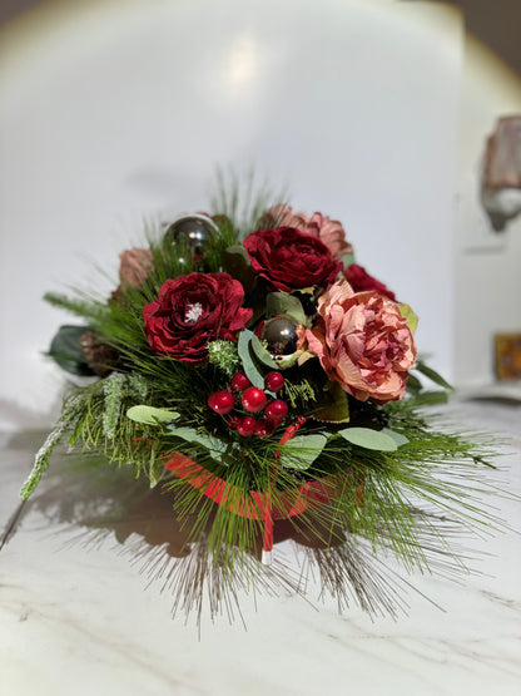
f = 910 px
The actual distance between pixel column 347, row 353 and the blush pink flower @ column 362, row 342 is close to 16 mm.
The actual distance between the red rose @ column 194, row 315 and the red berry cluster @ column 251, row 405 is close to 97 mm.
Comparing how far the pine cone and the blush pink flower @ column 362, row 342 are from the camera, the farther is the pine cone.
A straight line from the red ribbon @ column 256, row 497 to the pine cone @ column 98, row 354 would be 306 mm long.
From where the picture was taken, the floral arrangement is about 772 mm away.
